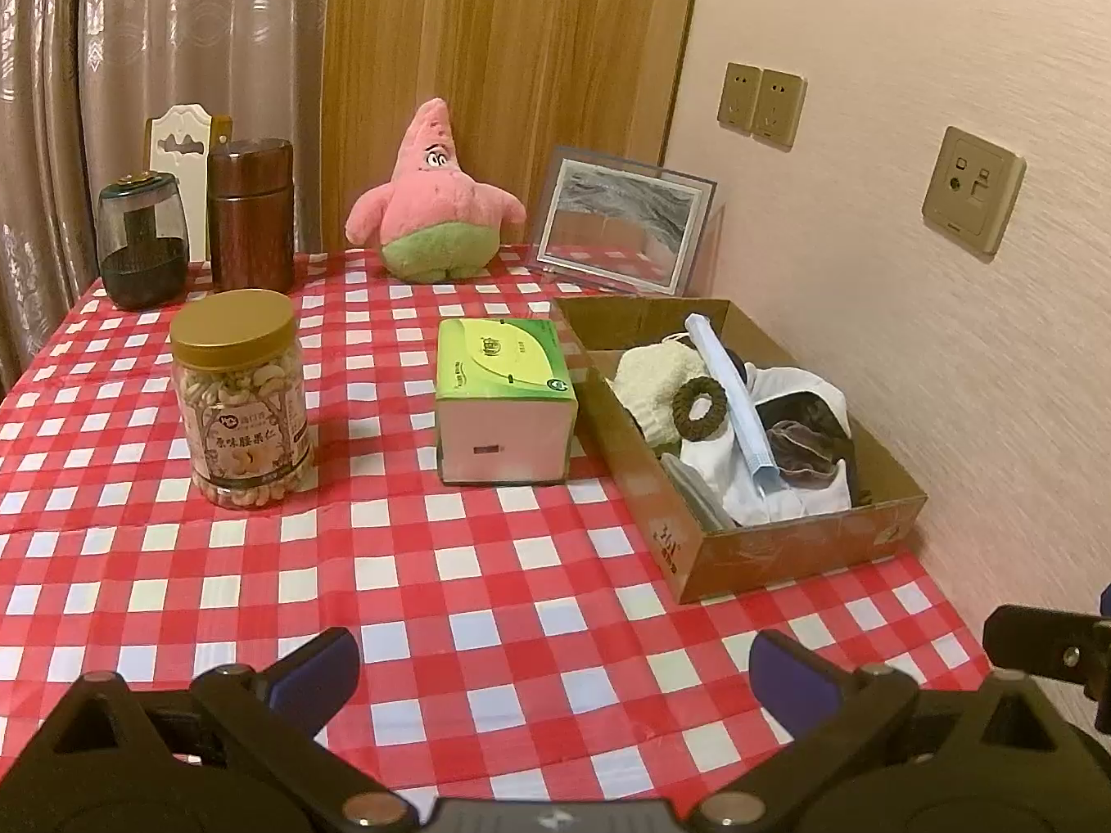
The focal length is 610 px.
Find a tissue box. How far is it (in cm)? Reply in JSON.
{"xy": [504, 398], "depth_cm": 41.9}
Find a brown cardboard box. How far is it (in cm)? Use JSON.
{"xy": [700, 564], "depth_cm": 37.7}
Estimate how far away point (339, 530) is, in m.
0.416
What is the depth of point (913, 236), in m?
0.434
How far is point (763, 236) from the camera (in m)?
0.651
